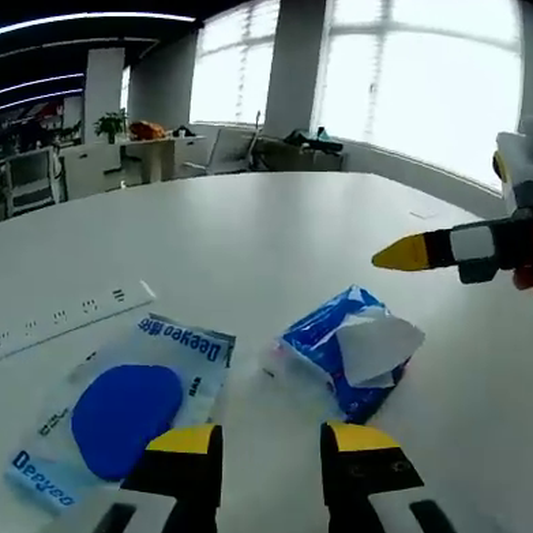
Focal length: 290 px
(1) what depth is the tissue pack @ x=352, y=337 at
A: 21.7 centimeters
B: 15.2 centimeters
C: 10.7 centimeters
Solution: A
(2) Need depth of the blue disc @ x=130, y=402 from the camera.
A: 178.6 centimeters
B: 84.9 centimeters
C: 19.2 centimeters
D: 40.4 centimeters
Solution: C
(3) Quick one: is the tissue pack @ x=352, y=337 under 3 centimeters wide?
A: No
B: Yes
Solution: A
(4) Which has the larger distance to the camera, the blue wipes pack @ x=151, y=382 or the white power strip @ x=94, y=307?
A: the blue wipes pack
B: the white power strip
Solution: B
